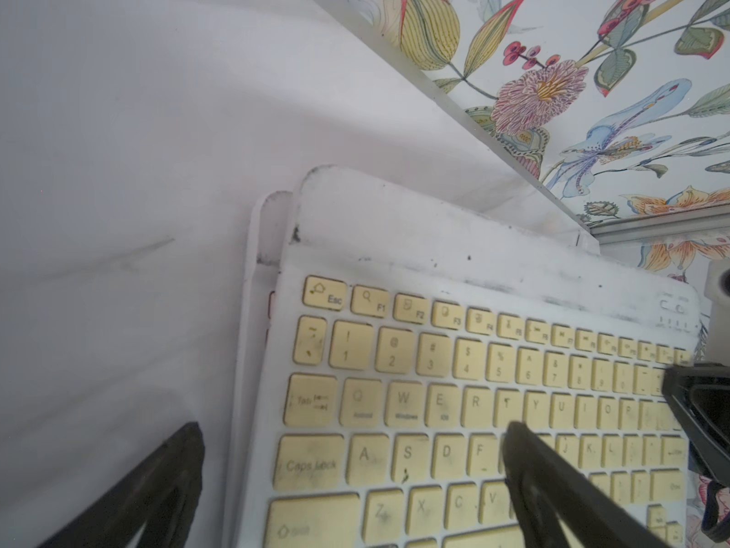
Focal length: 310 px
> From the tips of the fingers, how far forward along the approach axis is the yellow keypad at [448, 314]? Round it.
About 3 centimetres.
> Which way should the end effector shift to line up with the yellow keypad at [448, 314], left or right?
Right, no doubt.
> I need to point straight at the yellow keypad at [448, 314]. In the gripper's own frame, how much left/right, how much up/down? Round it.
Move 3 centimetres right and 2 centimetres up.
